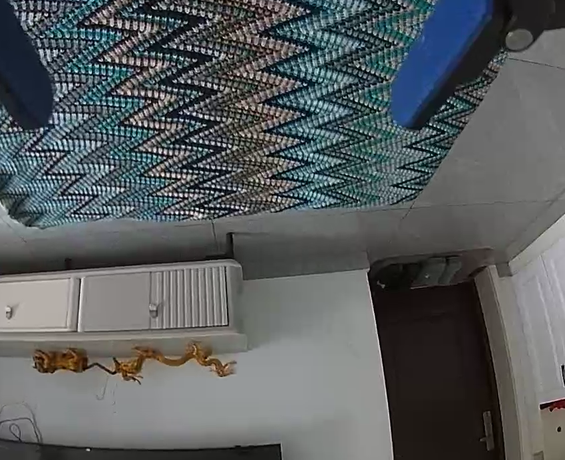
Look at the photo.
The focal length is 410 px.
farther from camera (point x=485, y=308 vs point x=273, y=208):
point x=485, y=308
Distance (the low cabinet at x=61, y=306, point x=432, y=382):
6.8 ft
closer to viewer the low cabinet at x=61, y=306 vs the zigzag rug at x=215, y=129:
the zigzag rug
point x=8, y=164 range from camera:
1.3 ft
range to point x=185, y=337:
4.7 ft
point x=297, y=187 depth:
1.7 ft
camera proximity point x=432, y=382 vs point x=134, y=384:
point x=134, y=384
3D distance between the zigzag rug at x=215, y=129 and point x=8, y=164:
0.8 ft
